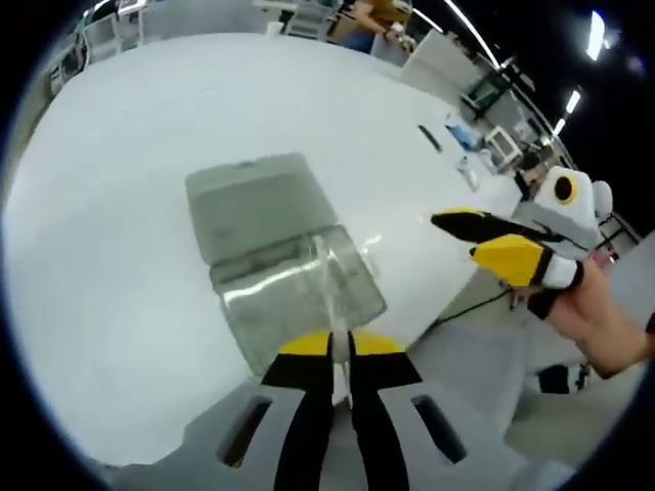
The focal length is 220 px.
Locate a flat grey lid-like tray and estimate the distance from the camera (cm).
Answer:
[255, 199], 24.9 cm

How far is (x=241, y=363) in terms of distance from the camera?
0.620 feet

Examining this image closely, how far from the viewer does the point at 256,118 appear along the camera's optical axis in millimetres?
343

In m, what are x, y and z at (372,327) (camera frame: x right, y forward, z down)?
(0.047, 0.271, 0.120)

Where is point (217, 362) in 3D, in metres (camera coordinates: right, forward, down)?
(-0.127, 0.178, 0.133)

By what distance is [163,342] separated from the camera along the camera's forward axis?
0.16 meters

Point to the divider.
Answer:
(330, 292)

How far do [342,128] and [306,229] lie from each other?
11.50 inches

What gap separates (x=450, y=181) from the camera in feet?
1.80

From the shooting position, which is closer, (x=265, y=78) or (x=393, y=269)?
(x=393, y=269)

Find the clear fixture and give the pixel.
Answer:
[297,292]

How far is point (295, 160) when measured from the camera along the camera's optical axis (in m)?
0.29

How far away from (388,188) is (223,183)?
29.2cm

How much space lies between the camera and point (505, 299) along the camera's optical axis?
2.00 m

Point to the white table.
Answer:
[123,256]

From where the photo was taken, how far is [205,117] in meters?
0.30

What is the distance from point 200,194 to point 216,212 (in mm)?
32

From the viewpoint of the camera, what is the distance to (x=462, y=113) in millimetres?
1278

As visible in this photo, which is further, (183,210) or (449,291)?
(449,291)

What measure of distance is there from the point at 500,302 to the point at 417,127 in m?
2.38
